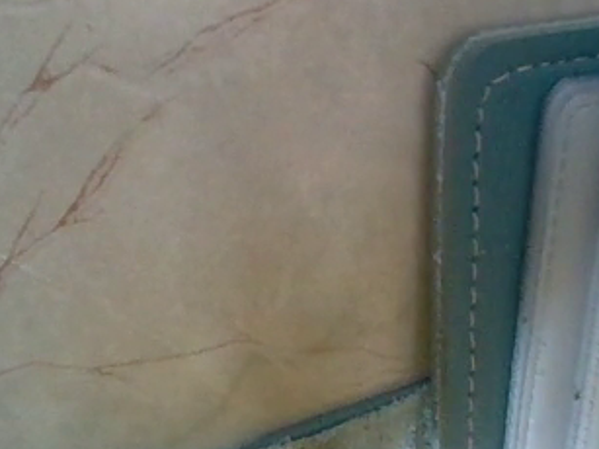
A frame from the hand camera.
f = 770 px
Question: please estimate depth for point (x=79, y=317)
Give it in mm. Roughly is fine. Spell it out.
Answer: seventy-two millimetres

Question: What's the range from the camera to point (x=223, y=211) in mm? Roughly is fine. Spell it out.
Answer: seventy-two millimetres

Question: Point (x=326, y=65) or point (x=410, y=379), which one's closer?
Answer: point (x=326, y=65)

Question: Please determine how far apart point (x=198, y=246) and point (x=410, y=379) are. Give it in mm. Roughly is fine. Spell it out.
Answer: thirty-three millimetres

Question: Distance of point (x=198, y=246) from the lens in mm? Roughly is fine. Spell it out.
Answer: seventy-three millimetres

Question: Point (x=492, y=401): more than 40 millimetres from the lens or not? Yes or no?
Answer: yes

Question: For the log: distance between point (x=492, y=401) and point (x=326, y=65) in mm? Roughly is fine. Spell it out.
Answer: forty-seven millimetres

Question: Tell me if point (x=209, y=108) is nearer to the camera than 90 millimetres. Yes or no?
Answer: yes

